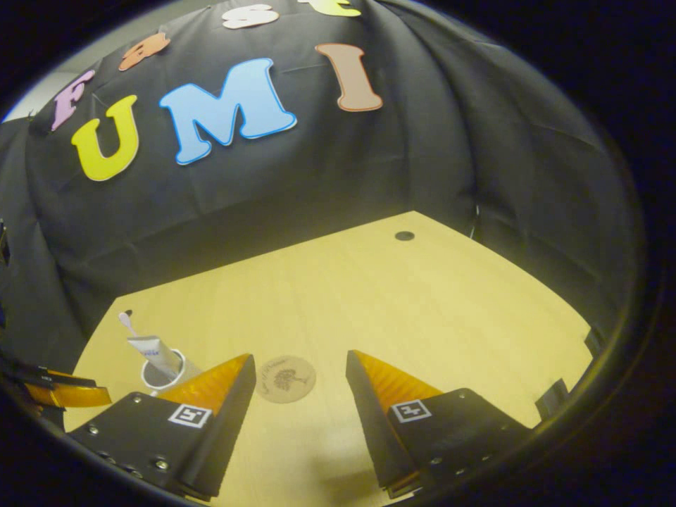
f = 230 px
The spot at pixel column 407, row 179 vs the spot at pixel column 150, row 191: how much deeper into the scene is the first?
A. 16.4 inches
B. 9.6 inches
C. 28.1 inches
B. 9.6 inches
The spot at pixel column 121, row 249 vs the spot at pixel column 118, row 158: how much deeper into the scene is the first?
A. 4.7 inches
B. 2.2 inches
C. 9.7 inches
A. 4.7 inches
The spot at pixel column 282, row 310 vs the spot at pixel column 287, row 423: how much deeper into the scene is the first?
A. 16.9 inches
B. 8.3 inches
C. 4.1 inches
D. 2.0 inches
B. 8.3 inches
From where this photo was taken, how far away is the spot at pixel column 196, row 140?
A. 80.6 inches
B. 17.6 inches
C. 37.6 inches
B. 17.6 inches
